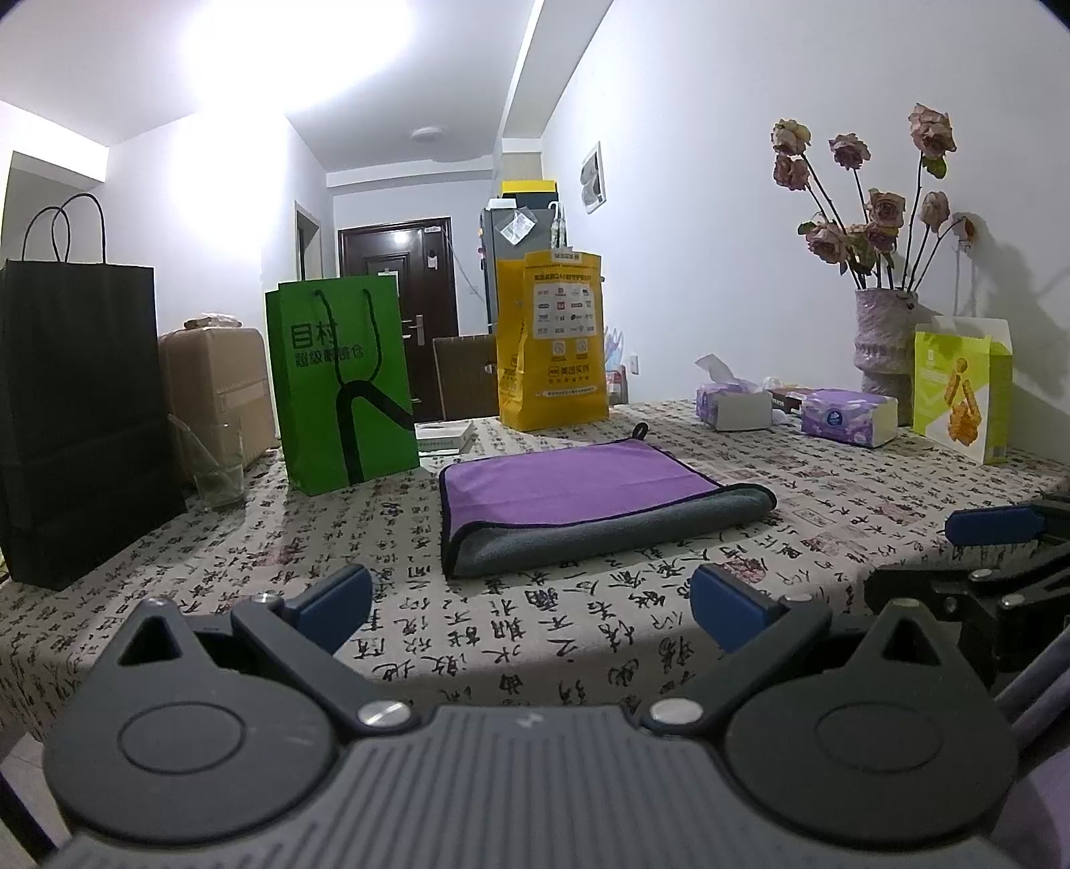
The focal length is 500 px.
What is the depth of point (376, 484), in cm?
62.7
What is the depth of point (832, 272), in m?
0.947
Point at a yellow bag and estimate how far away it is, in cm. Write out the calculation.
Position in the image: (552, 369)
Edge pixels: (496, 342), (602, 337)
Size in pixels = √((602 - 496)² + (342 - 337)²) = 106 px
Physical size ≈ 19.4 cm
Depth = focal length · physical size / size in pixels = 500 · 19.4 / 106 = 91.5 cm
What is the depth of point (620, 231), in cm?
228.8
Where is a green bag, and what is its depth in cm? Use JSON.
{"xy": [340, 372], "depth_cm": 60.5}
